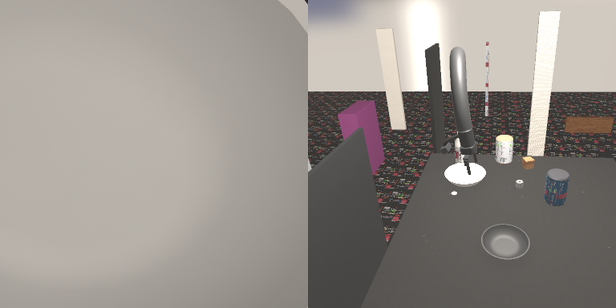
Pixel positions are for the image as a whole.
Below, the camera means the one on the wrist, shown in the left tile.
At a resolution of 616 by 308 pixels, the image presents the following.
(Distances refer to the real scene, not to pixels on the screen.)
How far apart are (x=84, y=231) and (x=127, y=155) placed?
36 mm

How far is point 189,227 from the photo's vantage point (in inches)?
5.67

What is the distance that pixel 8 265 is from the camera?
0.483 feet

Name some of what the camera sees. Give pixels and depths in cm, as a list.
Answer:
- bowl (84, 148): 12.7 cm

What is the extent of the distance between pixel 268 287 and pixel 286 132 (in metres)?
0.055

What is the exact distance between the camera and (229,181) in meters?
0.130

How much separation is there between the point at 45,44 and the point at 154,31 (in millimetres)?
31

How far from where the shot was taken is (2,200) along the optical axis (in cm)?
13.6

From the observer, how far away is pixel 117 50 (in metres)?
0.110

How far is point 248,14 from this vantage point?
8.2 centimetres

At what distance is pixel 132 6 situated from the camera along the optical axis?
9.4cm

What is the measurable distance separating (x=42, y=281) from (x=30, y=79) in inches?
3.15

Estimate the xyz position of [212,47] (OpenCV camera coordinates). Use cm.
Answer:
(1.5, -2.7, 9.9)

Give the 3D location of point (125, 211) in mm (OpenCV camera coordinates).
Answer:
(-10, 20, 141)

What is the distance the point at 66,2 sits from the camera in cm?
9.5
